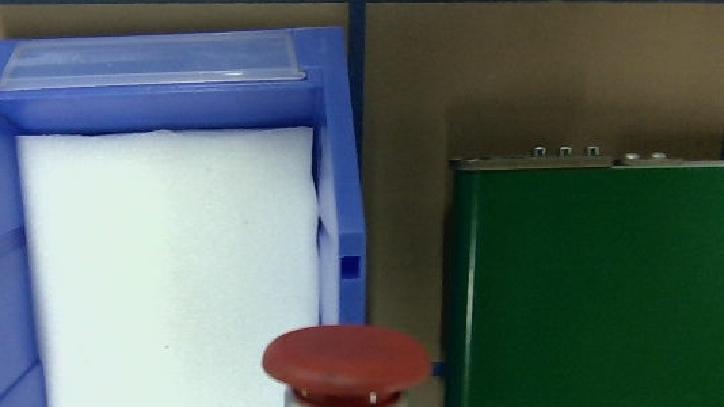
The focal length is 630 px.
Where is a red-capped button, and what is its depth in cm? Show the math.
Position in the image: (334, 364)
Endpoints: (263, 363), (430, 369)
Apparent size = √((430 − 263)² + (369 − 363)²) = 167 px
Actual size ≈ 3.9 cm
Depth = focal length × actual size ÷ apparent size = 630 × 3.9 ÷ 167 = 14.7 cm
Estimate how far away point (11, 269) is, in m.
0.354
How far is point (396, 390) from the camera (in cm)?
13.7
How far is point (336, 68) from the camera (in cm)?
31.8
